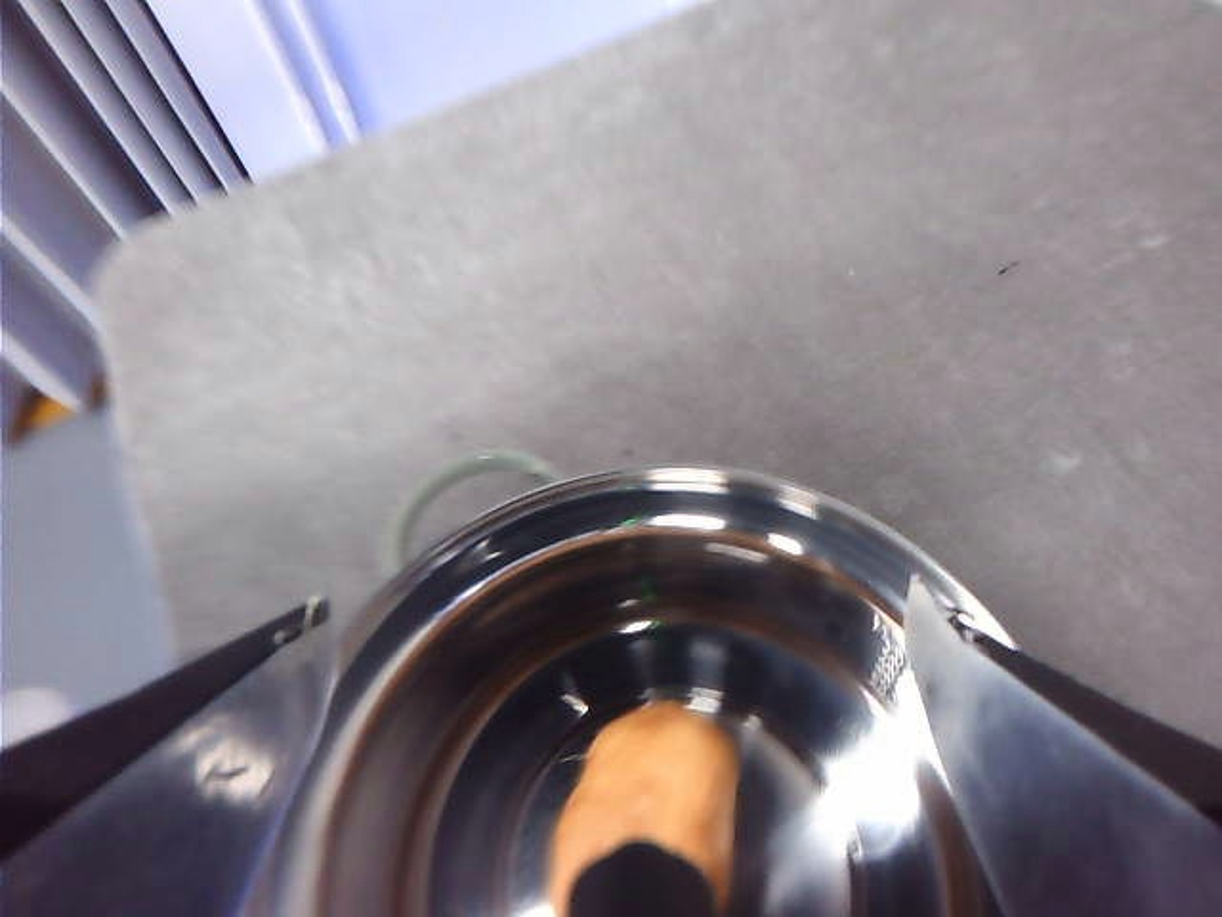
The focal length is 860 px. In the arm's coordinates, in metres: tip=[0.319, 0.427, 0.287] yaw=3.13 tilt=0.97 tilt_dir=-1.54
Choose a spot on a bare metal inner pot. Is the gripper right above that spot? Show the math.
Bare metal inner pot: at (464, 692)
Going straight down, the gripper lands at: (658, 886)
Offset right in the image ≈ -0.066 m
Offset up in the image ≈ 0.049 m
Image right, in the arm's axes = (cos(yaw), sin(yaw)) = (cos(3.13), sin(3.13)) = (-1.000, 0.012)
Image up, in the arm's axes = (-sin(yaw), cos(yaw)) = (-0.012, -1.000)
Move = offset right · image right + offset up · image up = -0.066 · (-1.000, 0.012) + 0.049 · (-0.012, -1.000) = (0.065, -0.050) m
Goal = tip + move = (0.319, 0.427) + (0.065, -0.050) = (0.384, 0.377) m
Distance to move = √(0.065² + (-0.050)²) = 0.082 m
Lined up (within 0.02 m)? 0.082 ≥ 0.02, so no
